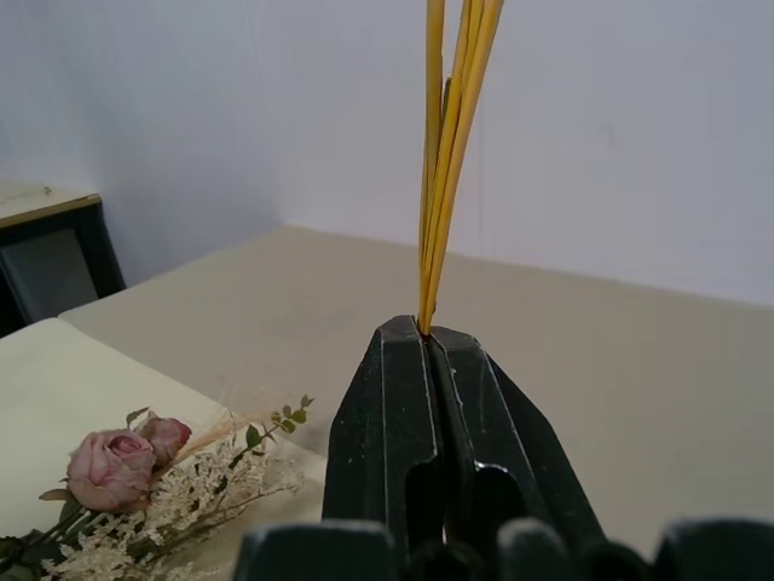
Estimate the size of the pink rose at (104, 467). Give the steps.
Real span ≈ 4.2 cm
Endpoints: (70, 460), (150, 478)
Span in pixels = √((150 - 70)² + (478 - 460)²) = 82 px
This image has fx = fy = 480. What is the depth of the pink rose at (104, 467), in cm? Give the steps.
Depth = focal length · real span / span in pixels = 480 · 4.2 / 82 = 24.6 cm
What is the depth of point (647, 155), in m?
0.502
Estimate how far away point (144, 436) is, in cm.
28.6
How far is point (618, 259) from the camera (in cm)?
56.3
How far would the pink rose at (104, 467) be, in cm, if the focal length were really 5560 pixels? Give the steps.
Depth = focal length · real span / span in pixels = 5560 · 4.2 / 82 = 284.8 cm
